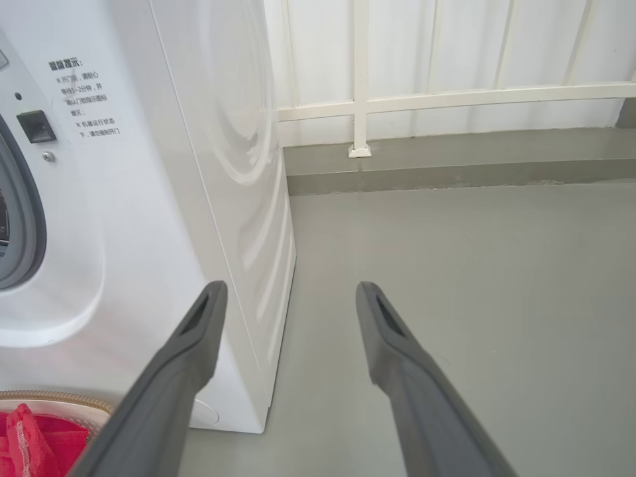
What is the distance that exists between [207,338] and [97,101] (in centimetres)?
19.2

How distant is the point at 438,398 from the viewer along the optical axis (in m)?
0.07

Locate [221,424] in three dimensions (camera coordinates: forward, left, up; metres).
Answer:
(0.449, 0.137, -0.267)

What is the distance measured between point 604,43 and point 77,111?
1358 millimetres

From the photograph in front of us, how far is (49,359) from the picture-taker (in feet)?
1.22

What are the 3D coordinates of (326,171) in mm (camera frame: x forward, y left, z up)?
(1024, -25, 208)

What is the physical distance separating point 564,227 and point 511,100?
1.434 feet

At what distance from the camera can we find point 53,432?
0.38 m

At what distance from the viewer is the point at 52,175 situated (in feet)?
0.79

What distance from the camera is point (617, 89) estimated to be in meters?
1.02

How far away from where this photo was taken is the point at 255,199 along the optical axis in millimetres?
449

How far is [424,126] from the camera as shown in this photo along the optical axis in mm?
1176

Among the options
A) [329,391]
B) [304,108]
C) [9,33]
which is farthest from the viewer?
[304,108]

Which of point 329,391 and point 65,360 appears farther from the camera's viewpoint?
point 329,391

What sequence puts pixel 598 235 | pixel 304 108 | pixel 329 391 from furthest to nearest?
pixel 304 108 → pixel 598 235 → pixel 329 391

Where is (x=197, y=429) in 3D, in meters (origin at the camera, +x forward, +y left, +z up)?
(0.488, 0.188, -0.301)

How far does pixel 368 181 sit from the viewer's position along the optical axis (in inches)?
40.40

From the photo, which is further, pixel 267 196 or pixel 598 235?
pixel 598 235

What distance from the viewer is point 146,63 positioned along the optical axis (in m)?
0.20

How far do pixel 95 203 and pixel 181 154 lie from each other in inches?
3.03

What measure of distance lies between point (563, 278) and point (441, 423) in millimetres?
794

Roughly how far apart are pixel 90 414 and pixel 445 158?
1.06m

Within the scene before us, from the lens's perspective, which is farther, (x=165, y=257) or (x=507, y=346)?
(x=507, y=346)
